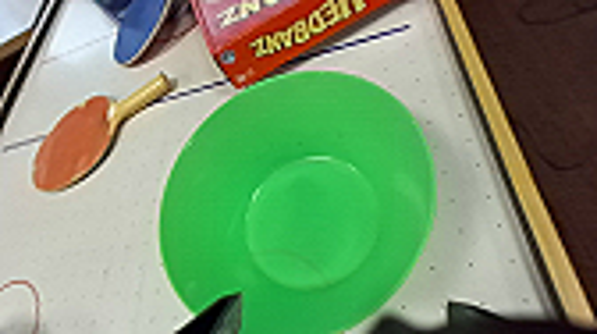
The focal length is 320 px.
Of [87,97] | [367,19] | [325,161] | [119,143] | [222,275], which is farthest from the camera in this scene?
[87,97]

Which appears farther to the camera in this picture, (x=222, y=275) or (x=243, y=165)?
(x=243, y=165)

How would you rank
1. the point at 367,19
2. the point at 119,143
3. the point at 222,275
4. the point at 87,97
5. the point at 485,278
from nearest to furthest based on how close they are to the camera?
the point at 485,278, the point at 222,275, the point at 367,19, the point at 119,143, the point at 87,97

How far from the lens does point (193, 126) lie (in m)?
0.379

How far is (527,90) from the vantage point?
3.297 feet

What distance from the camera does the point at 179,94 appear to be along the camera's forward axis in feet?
1.375

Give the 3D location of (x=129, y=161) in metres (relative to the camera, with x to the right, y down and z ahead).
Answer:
(-0.204, -0.006, 0.390)

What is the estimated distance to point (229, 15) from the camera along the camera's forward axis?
0.358 m

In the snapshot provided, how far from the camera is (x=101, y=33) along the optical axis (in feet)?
1.978

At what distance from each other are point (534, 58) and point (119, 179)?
1.235 metres

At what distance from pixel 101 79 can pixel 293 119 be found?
1.339ft

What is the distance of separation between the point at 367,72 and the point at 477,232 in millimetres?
177

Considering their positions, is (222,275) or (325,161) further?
(325,161)

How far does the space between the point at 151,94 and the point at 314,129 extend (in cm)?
25.7

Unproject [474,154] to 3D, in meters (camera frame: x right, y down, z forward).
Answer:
(0.135, -0.009, 0.246)

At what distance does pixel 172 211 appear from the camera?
0.259m

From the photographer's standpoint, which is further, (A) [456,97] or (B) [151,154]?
(B) [151,154]

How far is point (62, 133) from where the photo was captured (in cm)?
47.0

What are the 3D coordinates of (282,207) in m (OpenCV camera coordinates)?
(-0.014, 0.037, 0.291)

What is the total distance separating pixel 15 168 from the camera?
0.491 metres

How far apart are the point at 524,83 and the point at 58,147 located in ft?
4.012

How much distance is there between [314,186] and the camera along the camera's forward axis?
288mm

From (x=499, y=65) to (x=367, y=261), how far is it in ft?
3.684
